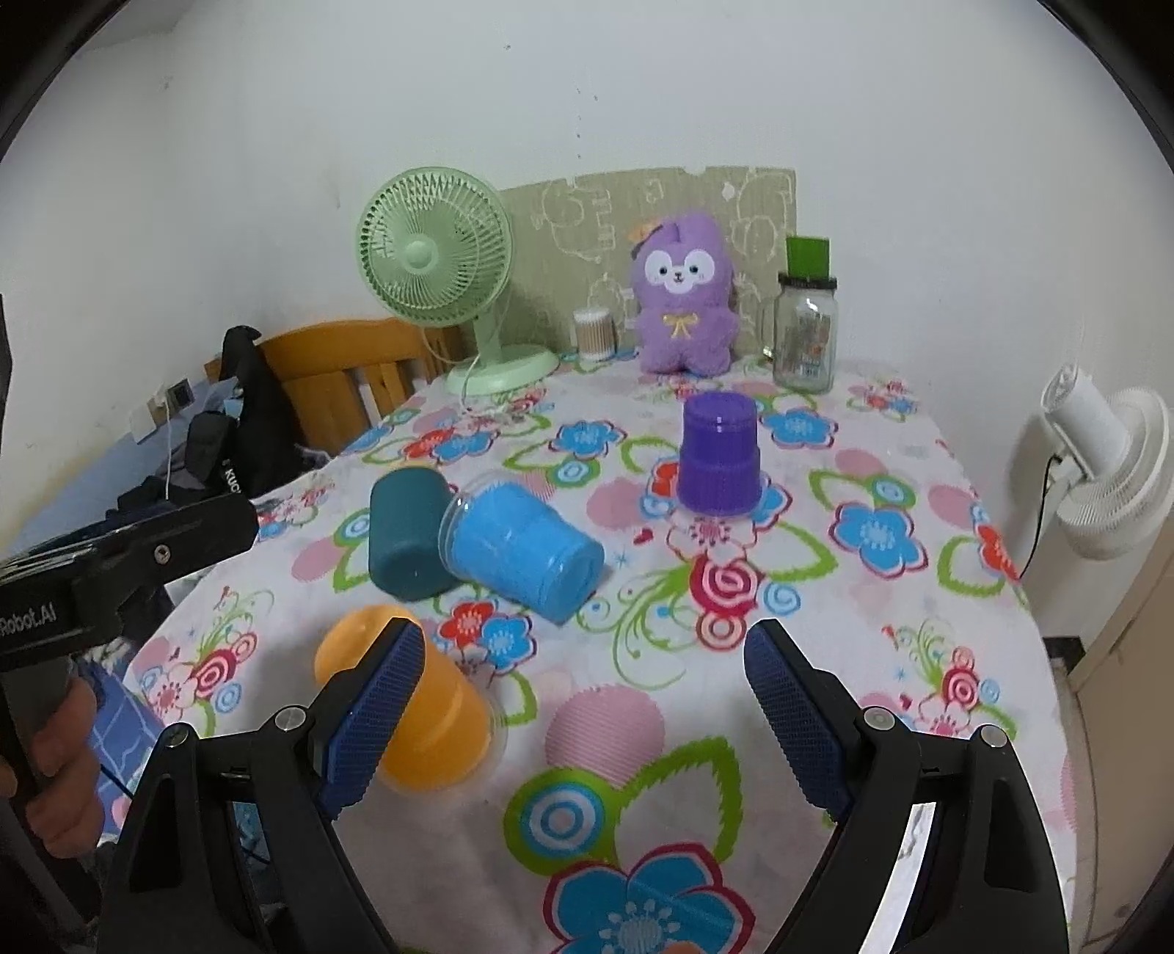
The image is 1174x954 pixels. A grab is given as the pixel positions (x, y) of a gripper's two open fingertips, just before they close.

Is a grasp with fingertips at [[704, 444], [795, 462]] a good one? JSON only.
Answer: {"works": false, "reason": "finger_hits_object"}

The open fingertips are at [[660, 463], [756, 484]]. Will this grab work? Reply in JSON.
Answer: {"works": false, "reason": "misses"}

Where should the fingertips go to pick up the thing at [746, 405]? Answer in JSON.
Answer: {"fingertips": [[668, 444], [769, 448]]}

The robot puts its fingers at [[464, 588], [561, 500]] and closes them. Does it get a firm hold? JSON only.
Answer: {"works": true}

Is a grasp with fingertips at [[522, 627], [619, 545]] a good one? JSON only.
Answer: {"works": true}

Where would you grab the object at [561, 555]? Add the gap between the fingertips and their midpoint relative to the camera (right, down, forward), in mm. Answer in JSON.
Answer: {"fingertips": [[454, 585], [577, 516]], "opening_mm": 88, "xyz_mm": [-38, 28, 265]}

